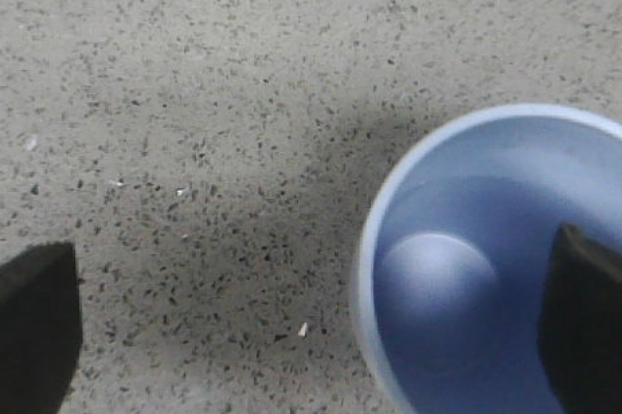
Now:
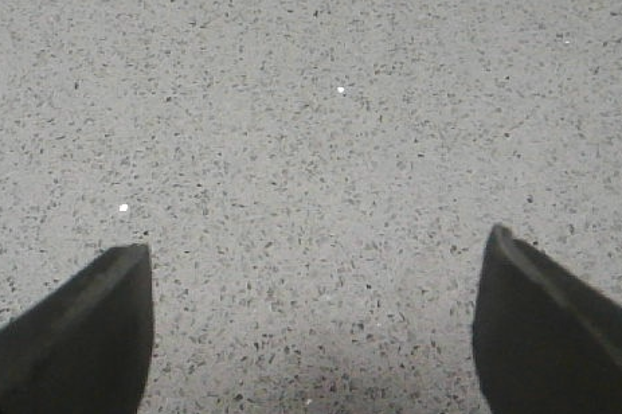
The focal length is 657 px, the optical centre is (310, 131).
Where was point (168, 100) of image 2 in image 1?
out of view
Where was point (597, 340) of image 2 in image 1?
on the gripper
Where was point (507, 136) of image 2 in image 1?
out of view
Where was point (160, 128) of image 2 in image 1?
out of view
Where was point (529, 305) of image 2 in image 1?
on the gripper
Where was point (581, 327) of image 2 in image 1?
on the gripper
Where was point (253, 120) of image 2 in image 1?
out of view
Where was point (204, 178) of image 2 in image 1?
out of view
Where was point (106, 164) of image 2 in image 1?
out of view
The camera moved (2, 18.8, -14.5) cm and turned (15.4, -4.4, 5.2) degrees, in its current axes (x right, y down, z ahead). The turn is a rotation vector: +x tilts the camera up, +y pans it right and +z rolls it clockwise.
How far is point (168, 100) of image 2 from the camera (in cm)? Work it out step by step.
In image 1: out of view, so can't triangulate
Depth by eye ≈ 32.2 cm
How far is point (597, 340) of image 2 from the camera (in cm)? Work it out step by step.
In image 1: it moves with the camera, so can't triangulate
Depth by eye ≈ 8.0 cm
